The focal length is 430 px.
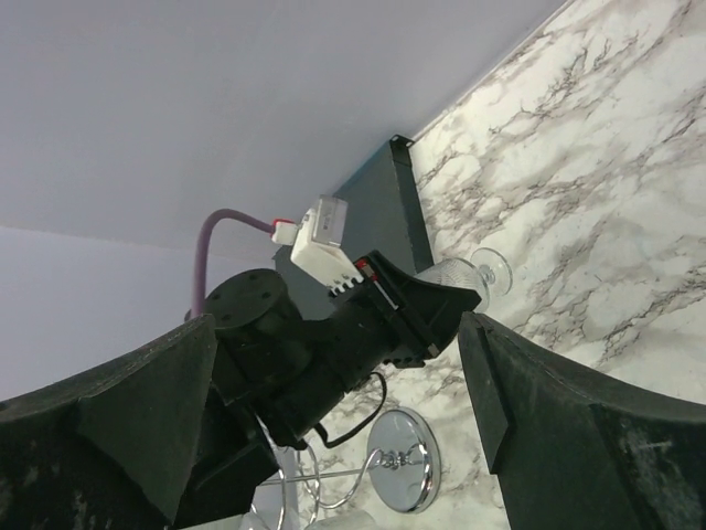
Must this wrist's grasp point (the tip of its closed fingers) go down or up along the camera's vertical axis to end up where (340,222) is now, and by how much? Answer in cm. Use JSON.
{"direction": "up", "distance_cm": 5.4}

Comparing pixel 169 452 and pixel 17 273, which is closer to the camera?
pixel 169 452

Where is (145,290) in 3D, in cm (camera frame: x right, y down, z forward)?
(-46.1, 5.0, 93.6)

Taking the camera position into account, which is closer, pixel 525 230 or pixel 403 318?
pixel 403 318

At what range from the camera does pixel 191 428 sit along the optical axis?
12.4 centimetres

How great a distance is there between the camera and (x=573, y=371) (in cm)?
9.0

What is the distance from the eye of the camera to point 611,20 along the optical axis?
0.491 metres

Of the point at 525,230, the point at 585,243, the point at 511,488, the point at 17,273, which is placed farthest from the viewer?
the point at 17,273

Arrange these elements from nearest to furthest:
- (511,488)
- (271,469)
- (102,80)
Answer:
(511,488)
(271,469)
(102,80)

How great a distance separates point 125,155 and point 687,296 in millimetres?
788

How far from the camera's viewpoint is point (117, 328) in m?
0.875

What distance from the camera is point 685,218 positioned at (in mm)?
403

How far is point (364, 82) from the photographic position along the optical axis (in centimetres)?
63.4

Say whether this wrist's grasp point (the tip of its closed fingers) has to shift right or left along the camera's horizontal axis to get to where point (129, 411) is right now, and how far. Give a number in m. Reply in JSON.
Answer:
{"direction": "left", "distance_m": 0.042}

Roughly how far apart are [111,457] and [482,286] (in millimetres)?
372

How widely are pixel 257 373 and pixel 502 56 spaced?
22.28 inches

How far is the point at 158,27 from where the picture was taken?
0.522 metres

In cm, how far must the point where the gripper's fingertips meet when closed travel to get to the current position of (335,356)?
17.6

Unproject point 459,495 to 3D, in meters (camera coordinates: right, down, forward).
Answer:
(0.135, 0.298, 0.564)

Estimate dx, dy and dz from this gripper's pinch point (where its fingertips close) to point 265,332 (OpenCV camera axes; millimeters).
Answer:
(-50, 20, 114)

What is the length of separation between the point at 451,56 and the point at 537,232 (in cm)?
28.2

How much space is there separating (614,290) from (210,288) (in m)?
0.846

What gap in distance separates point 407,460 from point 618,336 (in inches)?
13.68

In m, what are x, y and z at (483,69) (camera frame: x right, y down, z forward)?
(0.187, -0.292, 0.630)

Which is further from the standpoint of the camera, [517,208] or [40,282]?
[40,282]

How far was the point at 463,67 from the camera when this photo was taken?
628 mm

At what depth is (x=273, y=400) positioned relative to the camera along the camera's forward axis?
297mm
